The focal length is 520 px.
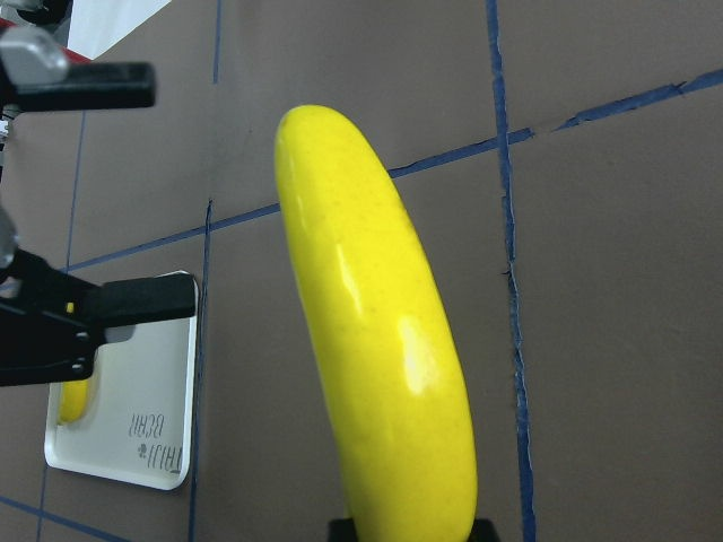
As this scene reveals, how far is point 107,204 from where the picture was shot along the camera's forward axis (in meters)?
0.863

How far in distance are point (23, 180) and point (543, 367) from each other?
117.3cm

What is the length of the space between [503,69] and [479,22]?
0.192 feet

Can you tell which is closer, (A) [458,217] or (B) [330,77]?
(A) [458,217]

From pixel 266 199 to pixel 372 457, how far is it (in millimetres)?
527

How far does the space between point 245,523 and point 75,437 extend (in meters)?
0.404

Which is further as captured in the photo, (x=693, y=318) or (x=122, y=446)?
(x=122, y=446)

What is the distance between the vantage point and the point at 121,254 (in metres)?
0.807

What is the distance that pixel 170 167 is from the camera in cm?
76.0

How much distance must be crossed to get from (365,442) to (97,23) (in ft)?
4.794

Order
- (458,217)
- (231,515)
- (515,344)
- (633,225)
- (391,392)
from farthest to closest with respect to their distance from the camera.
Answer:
(231,515)
(458,217)
(515,344)
(633,225)
(391,392)

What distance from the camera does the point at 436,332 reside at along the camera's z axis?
126mm

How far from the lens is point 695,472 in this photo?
1.055ft

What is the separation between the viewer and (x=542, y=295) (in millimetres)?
397

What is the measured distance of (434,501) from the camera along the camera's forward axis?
0.380ft

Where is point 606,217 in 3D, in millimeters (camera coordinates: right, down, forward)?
(176, -38, 378)

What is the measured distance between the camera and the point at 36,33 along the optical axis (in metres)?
0.297

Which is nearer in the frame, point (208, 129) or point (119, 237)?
point (208, 129)

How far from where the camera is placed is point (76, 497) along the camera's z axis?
774 millimetres

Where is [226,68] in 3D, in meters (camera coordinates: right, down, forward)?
(-0.186, -0.274, 0.711)

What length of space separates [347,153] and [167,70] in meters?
0.777

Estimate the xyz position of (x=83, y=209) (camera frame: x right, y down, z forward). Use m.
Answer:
(-0.492, -0.105, 0.918)

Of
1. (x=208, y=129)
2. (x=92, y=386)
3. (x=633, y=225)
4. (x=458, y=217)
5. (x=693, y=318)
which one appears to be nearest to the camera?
(x=693, y=318)
